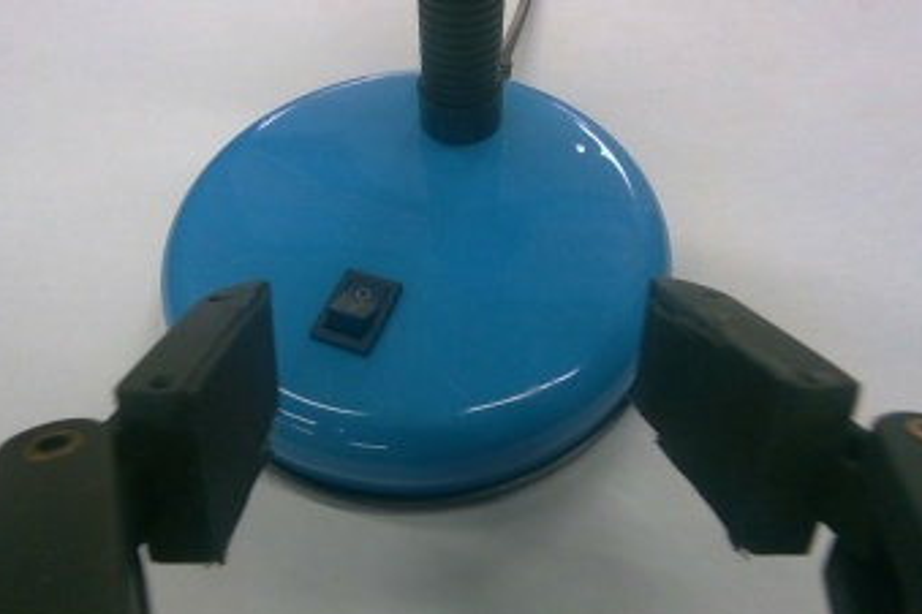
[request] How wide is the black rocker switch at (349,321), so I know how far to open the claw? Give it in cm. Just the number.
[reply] 1.4
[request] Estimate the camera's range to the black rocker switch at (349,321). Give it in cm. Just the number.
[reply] 13.9
